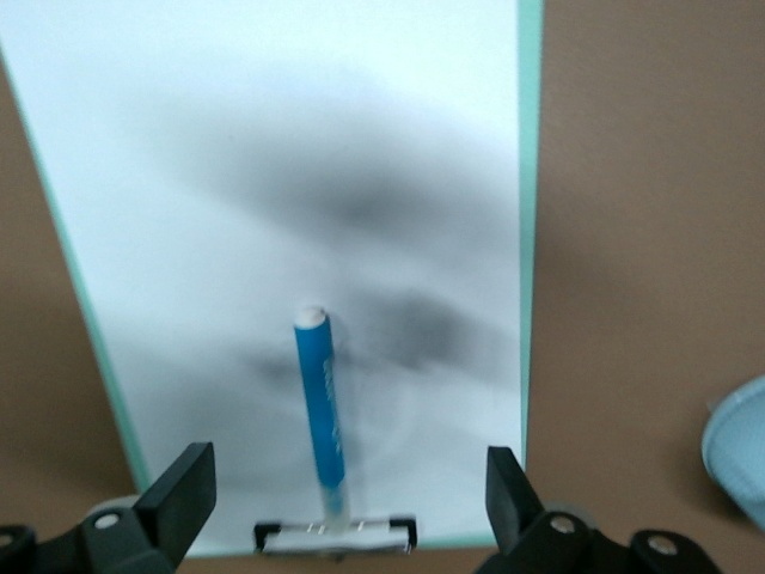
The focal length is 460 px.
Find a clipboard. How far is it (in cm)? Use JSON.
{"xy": [395, 144], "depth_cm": 20.1}
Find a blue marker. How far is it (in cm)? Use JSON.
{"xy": [320, 407], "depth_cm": 22.9}
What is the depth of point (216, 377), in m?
0.24
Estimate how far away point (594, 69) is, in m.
0.19
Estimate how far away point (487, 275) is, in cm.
22.1
